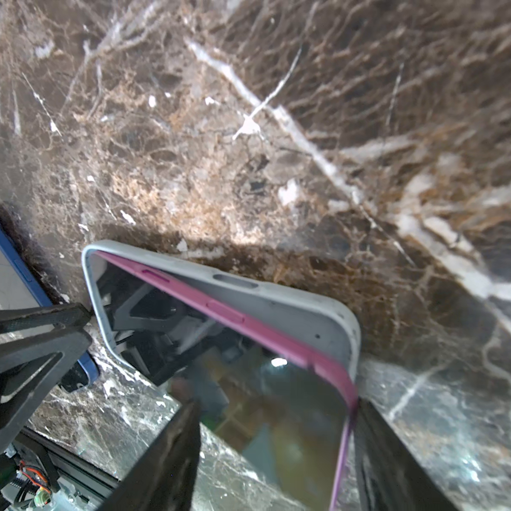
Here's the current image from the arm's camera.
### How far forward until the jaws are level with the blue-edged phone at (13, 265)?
About 11.8 centimeters, forward only.

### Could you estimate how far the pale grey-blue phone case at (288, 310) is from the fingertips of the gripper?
Approximately 3.5 centimeters.

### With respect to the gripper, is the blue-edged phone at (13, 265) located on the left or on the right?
Left, no doubt.

